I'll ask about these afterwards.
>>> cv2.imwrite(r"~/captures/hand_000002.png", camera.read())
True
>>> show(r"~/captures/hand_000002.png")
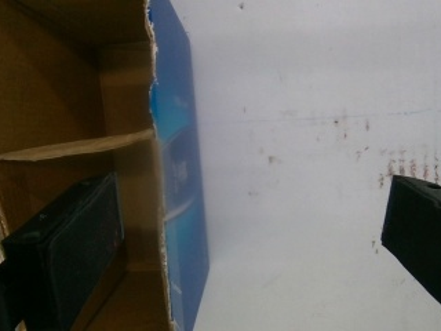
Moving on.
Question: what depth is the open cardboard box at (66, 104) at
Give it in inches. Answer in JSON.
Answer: {"estimate_in": 9.7}

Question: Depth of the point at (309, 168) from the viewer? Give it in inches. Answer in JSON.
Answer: {"estimate_in": 12.4}

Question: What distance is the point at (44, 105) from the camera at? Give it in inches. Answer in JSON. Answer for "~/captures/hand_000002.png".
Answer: {"estimate_in": 8.5}

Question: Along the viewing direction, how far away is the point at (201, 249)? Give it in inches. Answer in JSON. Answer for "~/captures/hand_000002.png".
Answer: {"estimate_in": 11.4}

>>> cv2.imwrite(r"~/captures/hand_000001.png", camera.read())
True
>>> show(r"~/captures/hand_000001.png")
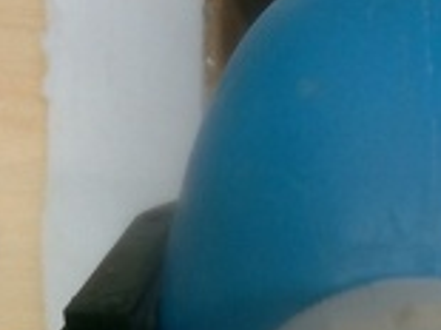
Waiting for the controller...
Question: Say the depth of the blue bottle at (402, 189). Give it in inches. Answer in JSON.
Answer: {"estimate_in": 2.7}

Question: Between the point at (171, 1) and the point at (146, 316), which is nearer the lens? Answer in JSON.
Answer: {"estimate": "point at (146, 316)"}

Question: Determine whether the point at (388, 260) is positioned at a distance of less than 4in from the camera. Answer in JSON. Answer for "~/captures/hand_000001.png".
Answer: {"estimate": true}

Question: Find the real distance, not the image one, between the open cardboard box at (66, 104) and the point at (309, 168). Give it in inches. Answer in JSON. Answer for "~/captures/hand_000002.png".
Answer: {"estimate_in": 9.3}

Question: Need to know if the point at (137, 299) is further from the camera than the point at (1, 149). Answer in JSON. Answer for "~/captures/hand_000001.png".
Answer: {"estimate": false}

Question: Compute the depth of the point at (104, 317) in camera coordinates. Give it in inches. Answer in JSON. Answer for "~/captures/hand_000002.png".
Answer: {"estimate_in": 10.3}

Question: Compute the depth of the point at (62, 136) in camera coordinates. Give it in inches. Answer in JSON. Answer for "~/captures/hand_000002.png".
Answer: {"estimate_in": 9.3}

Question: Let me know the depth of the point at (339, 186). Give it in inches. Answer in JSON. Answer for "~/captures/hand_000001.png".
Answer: {"estimate_in": 2.7}

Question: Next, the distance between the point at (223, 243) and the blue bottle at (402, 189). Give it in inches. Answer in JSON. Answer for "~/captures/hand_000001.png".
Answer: {"estimate_in": 0.9}

